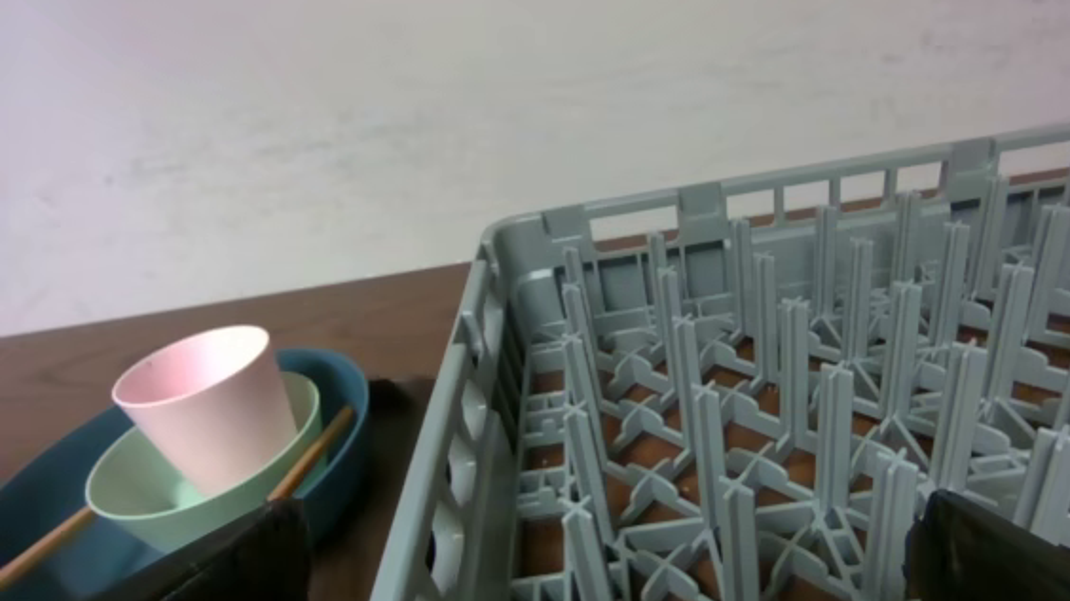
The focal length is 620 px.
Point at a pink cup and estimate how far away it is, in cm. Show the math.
Pixel: (200, 393)
Edges: (159, 450), (270, 350)
Apparent span = sqrt((270 - 159)^2 + (450 - 350)^2) = 149 px
Real span: about 7.4 cm
Depth = focal length * real span / apparent span = 620 * 7.4 / 149 = 30.8 cm
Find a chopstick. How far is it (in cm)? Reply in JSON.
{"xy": [57, 537], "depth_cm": 29.7}
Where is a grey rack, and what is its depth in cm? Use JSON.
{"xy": [786, 383], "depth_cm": 31.9}
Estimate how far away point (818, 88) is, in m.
0.557
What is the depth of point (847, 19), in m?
0.531
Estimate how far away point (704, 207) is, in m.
0.427
